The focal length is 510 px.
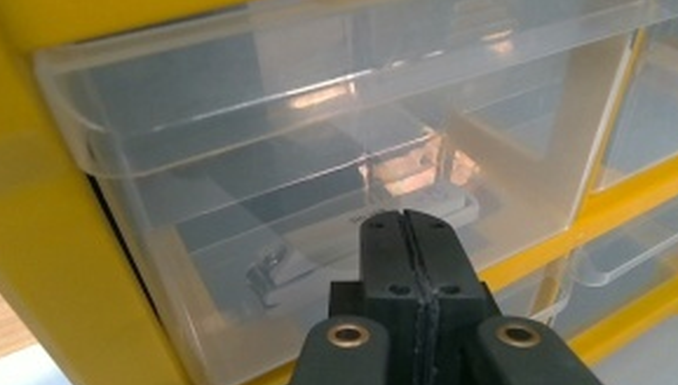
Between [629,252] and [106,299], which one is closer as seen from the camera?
[106,299]

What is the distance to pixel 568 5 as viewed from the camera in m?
0.104

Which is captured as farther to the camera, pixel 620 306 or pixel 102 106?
pixel 620 306

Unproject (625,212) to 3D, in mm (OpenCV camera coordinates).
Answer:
(92, 6, 161)

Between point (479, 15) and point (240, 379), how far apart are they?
0.079m

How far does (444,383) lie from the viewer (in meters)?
0.082

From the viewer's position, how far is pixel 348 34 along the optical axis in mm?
82

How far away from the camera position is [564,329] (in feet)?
0.713

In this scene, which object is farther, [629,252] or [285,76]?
[629,252]

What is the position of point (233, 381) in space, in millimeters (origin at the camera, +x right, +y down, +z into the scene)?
(-19, 34, 90)

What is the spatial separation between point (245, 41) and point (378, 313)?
4.6 centimetres

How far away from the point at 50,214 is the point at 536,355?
6.8 centimetres

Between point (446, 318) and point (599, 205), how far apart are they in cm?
10.2

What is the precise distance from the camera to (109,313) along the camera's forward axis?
8.3cm

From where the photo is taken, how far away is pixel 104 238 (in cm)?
7.5

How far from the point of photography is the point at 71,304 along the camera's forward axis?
7.8cm

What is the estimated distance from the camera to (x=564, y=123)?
0.444ft

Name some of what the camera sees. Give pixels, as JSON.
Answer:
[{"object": "clear drawer", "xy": [343, 167]}]
